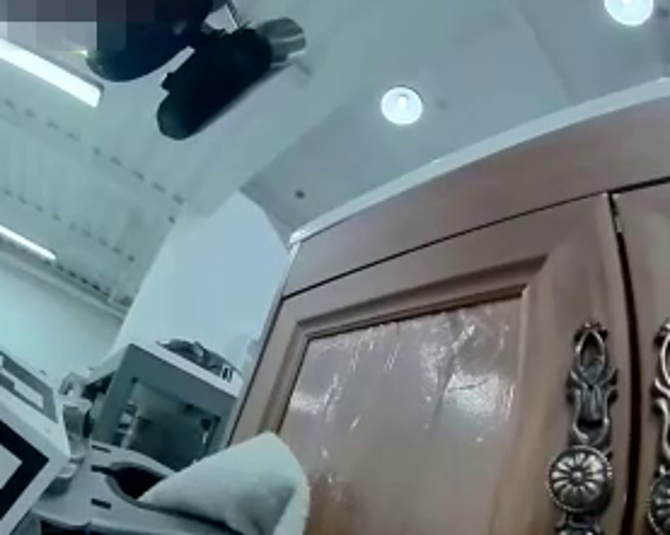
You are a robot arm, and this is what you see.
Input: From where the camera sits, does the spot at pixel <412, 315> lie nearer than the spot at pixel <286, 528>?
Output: No.
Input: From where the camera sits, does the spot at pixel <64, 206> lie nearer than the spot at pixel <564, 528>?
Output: No.
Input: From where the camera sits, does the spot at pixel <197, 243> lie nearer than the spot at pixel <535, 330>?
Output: No.
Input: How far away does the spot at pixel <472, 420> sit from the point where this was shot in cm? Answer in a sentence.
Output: The spot at pixel <472, 420> sits about 17 cm away.
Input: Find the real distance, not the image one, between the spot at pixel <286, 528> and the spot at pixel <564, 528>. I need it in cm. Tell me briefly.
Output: Somewhere around 13 cm.
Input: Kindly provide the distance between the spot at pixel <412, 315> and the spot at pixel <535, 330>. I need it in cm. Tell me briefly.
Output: 8 cm or so.
